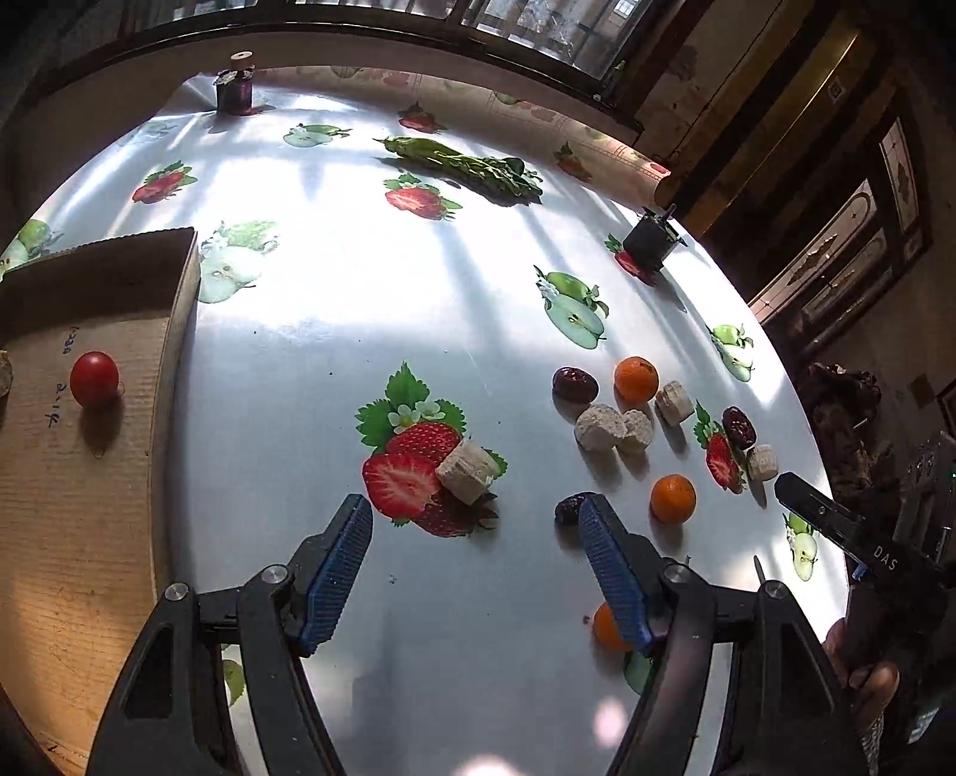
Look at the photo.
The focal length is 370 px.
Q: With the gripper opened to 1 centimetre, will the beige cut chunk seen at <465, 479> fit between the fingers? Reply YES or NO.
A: NO
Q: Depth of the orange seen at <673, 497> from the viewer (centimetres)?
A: About 20.0 centimetres
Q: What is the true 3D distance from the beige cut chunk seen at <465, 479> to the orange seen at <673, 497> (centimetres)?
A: About 13.5 centimetres
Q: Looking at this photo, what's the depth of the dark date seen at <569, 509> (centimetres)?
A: About 17.6 centimetres
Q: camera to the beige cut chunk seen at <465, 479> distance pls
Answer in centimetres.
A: About 16.1 centimetres
